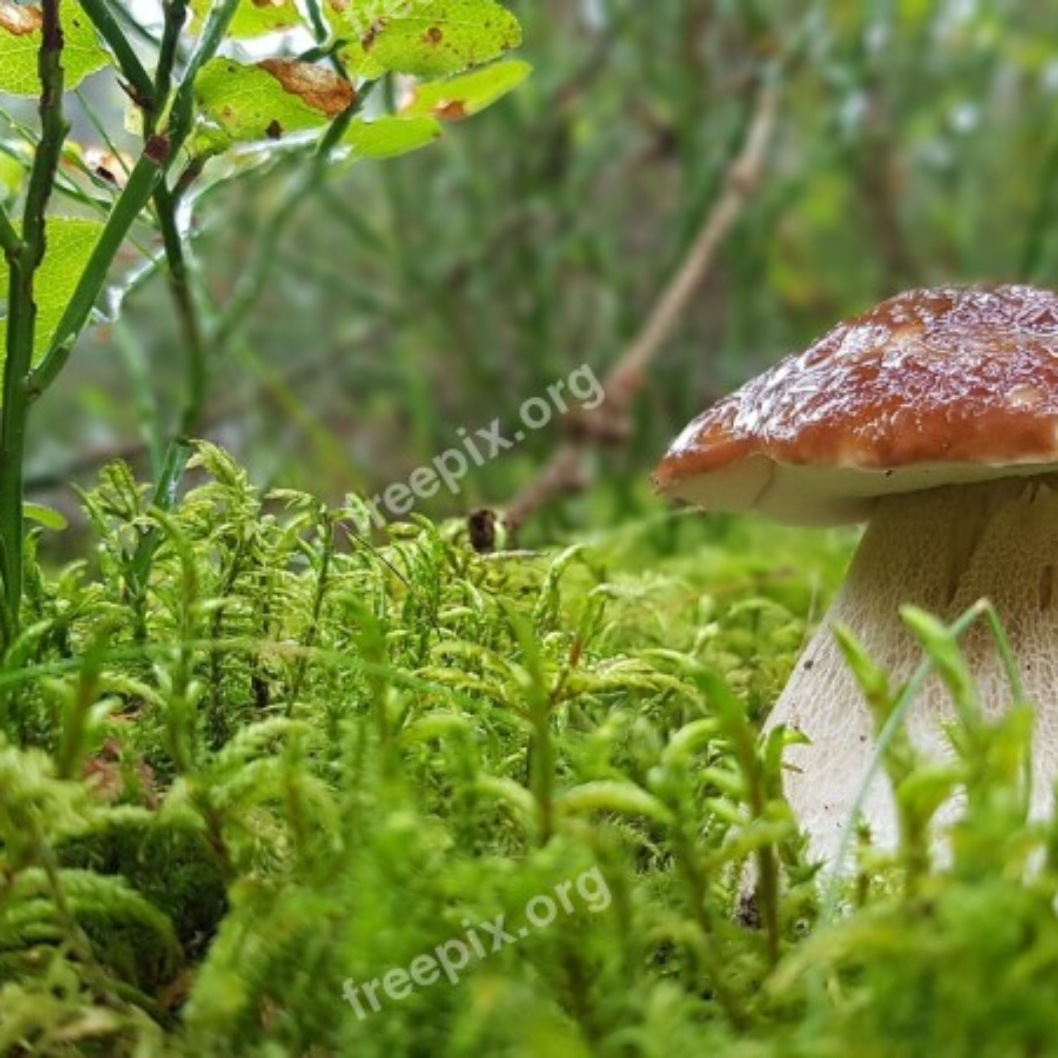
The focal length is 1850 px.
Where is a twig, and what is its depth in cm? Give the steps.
Location: (654, 327)
Edges: (518, 525), (777, 92)
Size in pixels = √((777 − 518)² + (525 − 92)²) = 505 px
True size ≈ 12.4 cm
Depth = focal length × true size ÷ size in pixels = 1850 × 12.4 ÷ 505 = 45.4 cm
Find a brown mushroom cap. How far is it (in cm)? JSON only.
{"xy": [1033, 422], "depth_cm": 19.2}
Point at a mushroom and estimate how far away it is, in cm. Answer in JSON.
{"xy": [1007, 513], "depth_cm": 22.5}
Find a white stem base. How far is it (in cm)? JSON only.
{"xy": [943, 581], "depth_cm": 22.7}
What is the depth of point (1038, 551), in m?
0.22
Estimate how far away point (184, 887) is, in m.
0.18
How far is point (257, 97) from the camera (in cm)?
18.7
